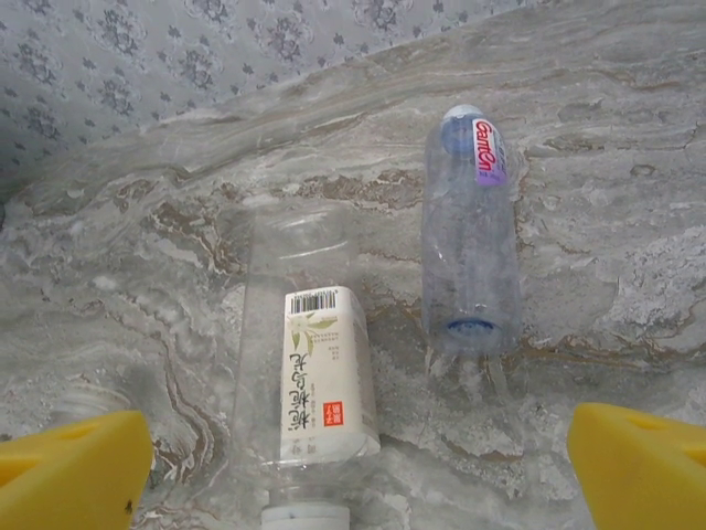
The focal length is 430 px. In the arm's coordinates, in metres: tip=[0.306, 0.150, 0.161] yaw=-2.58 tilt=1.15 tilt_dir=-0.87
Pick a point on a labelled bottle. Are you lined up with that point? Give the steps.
Labelled bottle: at (471, 300)
Where the gripper would land if it went straight down: (457, 527)
Gap right in the picture ≈ 0.029 m
Gap up in the picture ≈ 0.087 m
Picture right, in the arm's axes = (cos(yaw), sin(yaw)) = (cos(-2.58), sin(-2.58)) = (-0.846, -0.533)
Picture up, in the arm's axes = (-sin(yaw), cos(yaw)) = (0.533, -0.846)
Move = gap right × picture right + gap up × picture up = 0.029 × (-0.846, -0.533) + 0.087 × (0.533, -0.846) = (0.022, -0.089) m
New position = tip + move = (0.306, 0.150) + (0.022, -0.089) = (0.328, 0.061) m
Length of the move = √(0.022² + (-0.089)²) = 0.092 m
Lined up (within 0.02 m)? 0.092 ≥ 0.02, so no
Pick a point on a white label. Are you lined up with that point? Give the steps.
White label: at (329, 424)
Where the gripper would land if it went straight down: (457, 527)
Gap right in the picture ≈ -0.046 m
Gap up in the picture ≈ 0.038 m
Picture right, in the arm's axes = (cos(yaw), sin(yaw)) = (cos(-2.58), sin(-2.58)) = (-0.846, -0.533)
Picture up, in the arm's axes = (-sin(yaw), cos(yaw)) = (0.533, -0.846)
Move = gap right × picture right + gap up × picture up = -0.046 × (-0.846, -0.533) + 0.038 × (0.533, -0.846) = (0.059, -0.008) m
New position = tip + move = (0.306, 0.150) + (0.059, -0.008) = (0.365, 0.142) m
Length of the move = √(0.059² + (-0.008)²) = 0.060 m
Lined up (within 0.02 m)? 0.060 ≥ 0.02, so no
